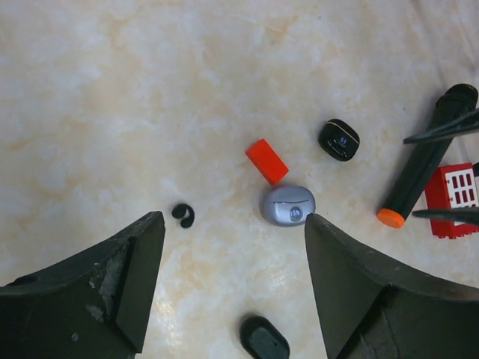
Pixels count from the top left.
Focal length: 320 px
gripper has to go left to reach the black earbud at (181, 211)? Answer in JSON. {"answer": true}
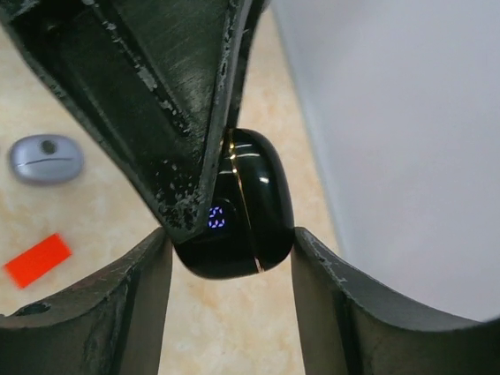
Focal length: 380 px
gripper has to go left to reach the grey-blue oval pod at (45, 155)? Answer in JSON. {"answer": true}
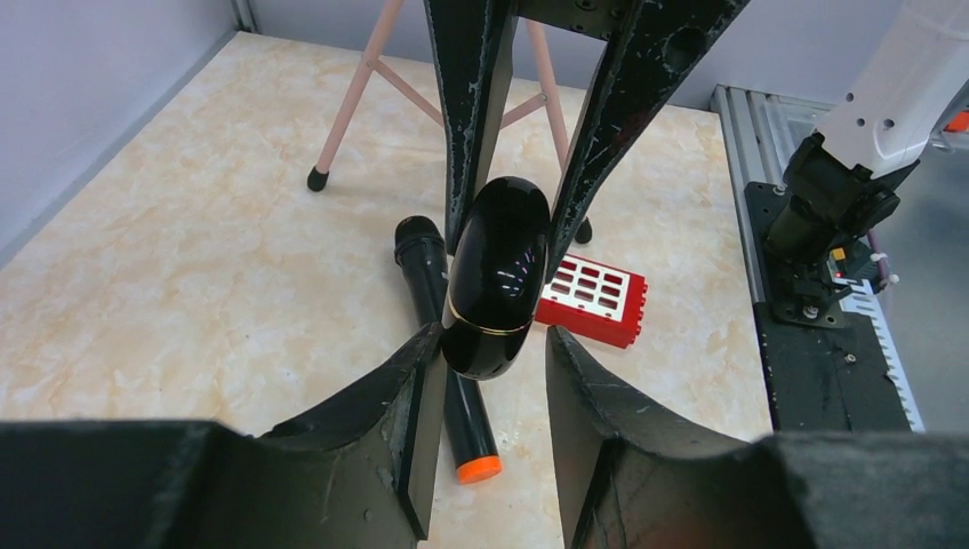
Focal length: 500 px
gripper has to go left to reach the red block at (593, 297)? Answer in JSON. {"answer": false}
